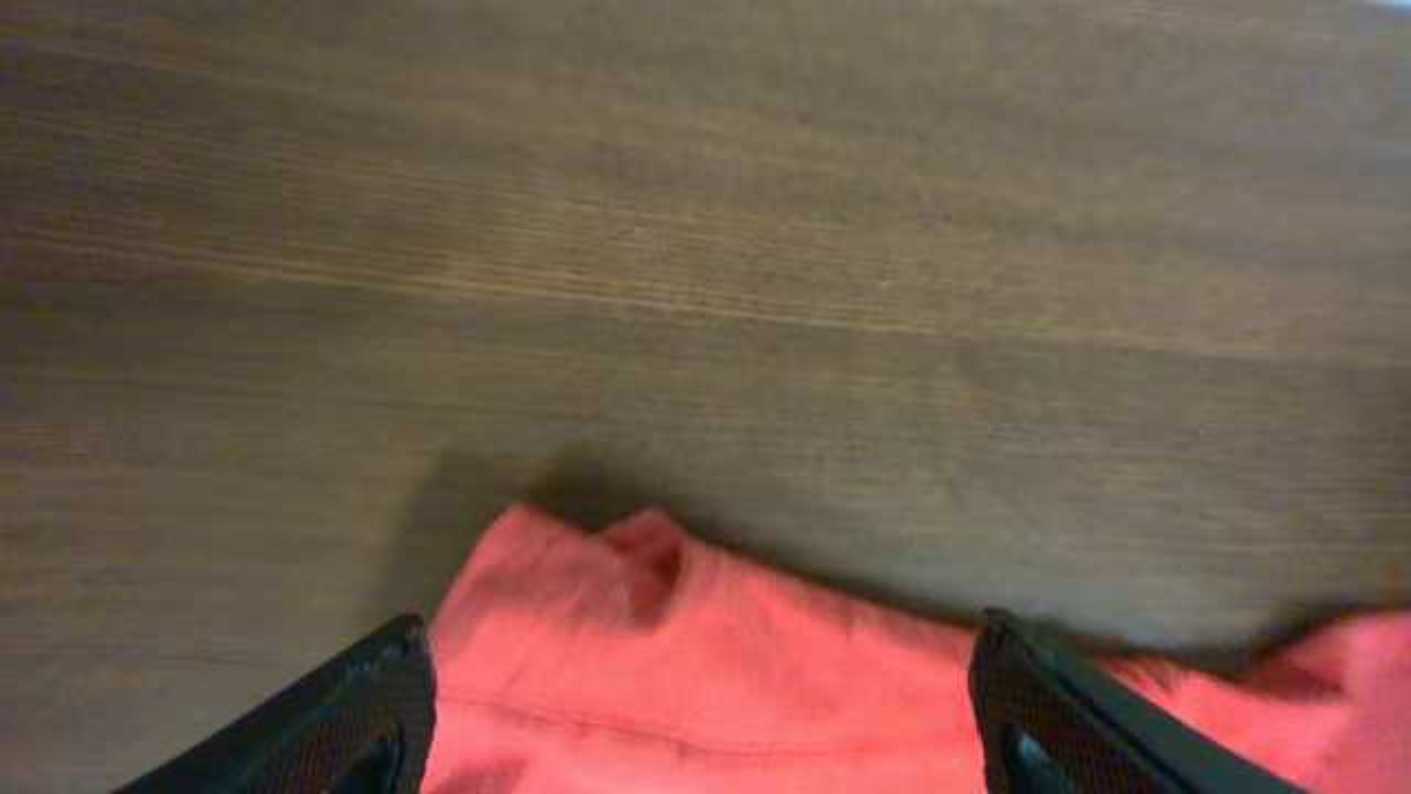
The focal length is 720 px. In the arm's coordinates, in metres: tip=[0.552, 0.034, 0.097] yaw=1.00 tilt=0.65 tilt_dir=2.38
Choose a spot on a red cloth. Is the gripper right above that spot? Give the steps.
Red cloth: at (653, 669)
Going straight down, the gripper lands at: (652, 589)
Offset right in the picture: about 0.001 m
Offset up in the picture: about -0.021 m
Picture right, in the arm's axes = (cos(yaw), sin(yaw)) = (cos(1.00), sin(1.00)) = (0.540, 0.841)
Picture up, in the arm's axes = (-sin(yaw), cos(yaw)) = (-0.841, 0.540)
Move = offset right * picture right + offset up * picture up = 0.001 * (0.540, 0.841) + (-0.021) * (-0.841, 0.540) = (0.018, -0.010) m
Target = tip + move = (0.552, 0.034) + (0.018, -0.010) = (0.570, 0.024) m
Distance to move = sqrt(0.018^2 + (-0.010)^2) = 0.021 m
Lined up (within 0.02 m)? 0.021 >= 0.02, so no
